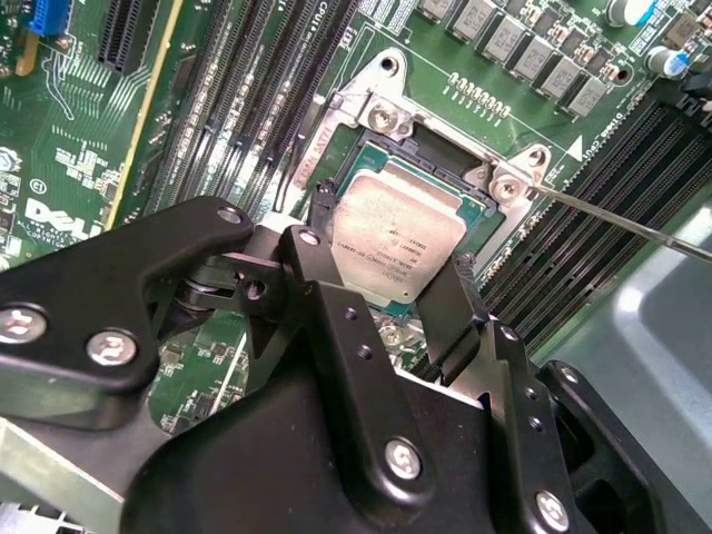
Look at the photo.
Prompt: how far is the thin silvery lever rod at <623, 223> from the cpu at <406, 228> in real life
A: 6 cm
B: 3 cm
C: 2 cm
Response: A

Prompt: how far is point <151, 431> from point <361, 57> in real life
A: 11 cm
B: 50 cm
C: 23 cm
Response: A

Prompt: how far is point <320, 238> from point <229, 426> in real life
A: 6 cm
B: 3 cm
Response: A

